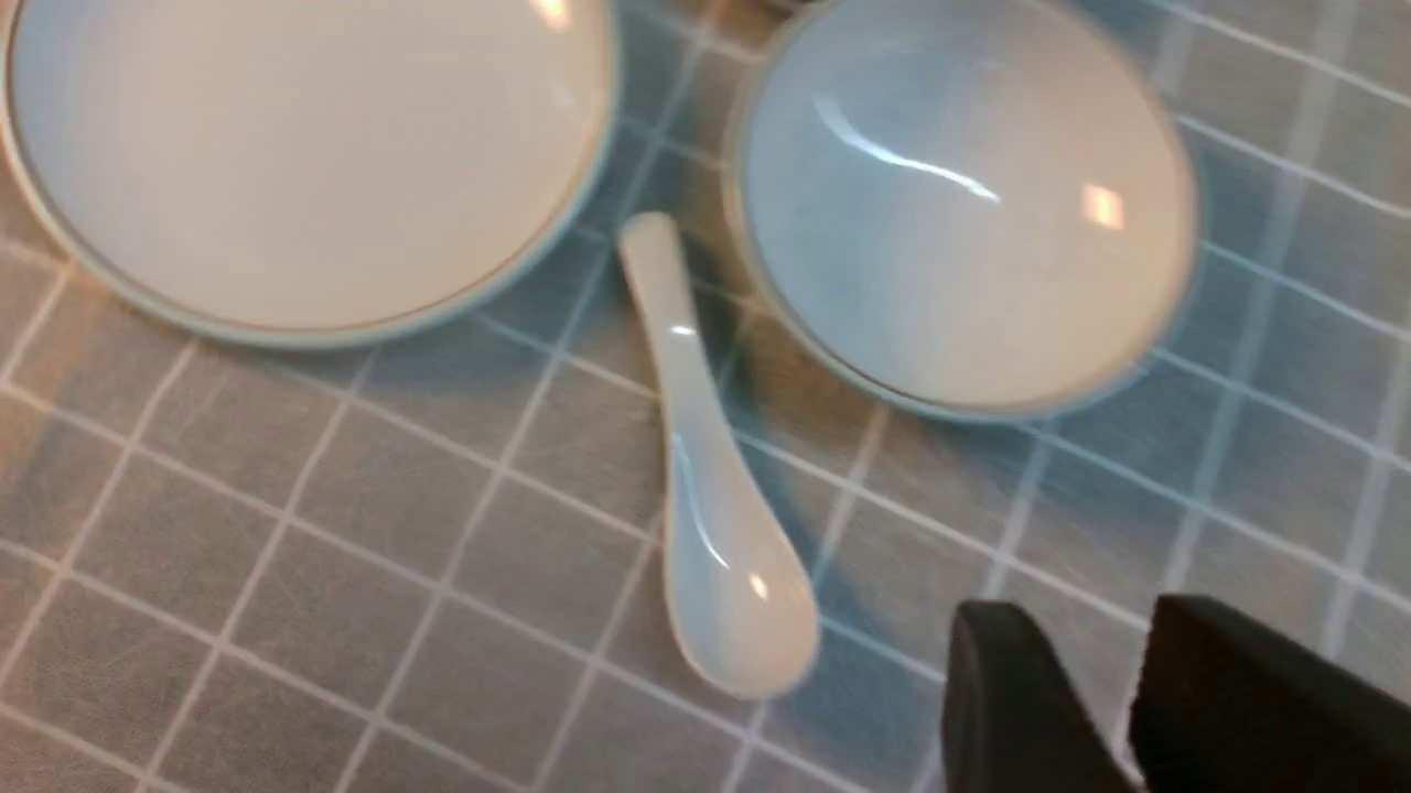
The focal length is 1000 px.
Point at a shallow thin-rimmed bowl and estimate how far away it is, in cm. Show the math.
Pixel: (311, 163)
Edges: (17, 174), (596, 174)
Size in pixels = 596 − 17 = 579 px
Actual size ≈ 15.7 cm
Depth = focal length × actual size / size in pixels = 1000 × 15.7 / 579 = 27.1 cm
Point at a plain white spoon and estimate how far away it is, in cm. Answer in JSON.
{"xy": [742, 607], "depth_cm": 27.1}
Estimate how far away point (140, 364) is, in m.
0.286
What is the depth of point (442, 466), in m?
0.286
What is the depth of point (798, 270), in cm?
28.1
